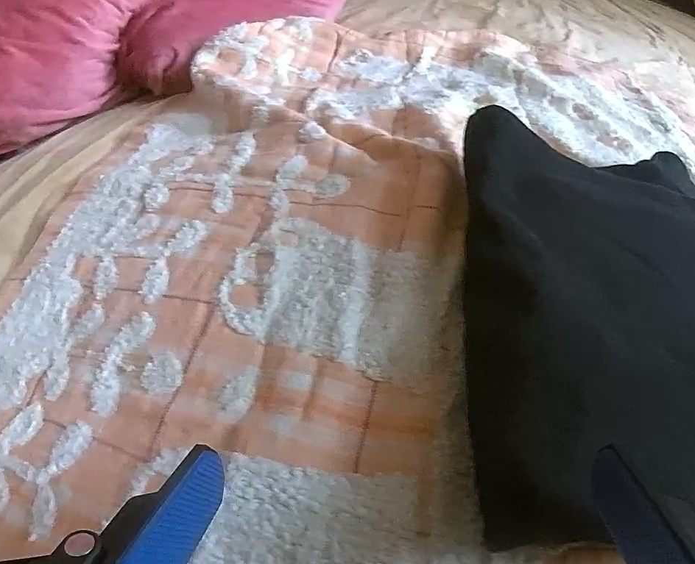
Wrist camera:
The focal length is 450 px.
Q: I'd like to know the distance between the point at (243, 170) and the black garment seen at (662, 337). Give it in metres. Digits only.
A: 0.234
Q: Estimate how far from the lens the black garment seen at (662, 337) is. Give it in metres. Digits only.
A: 0.148
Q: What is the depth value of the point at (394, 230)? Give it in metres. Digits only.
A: 0.217
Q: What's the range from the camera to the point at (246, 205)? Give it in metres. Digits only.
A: 0.239
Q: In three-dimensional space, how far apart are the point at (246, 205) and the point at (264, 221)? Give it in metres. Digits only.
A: 0.019
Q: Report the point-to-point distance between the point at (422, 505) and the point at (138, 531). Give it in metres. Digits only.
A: 0.094
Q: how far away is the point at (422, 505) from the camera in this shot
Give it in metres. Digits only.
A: 0.133
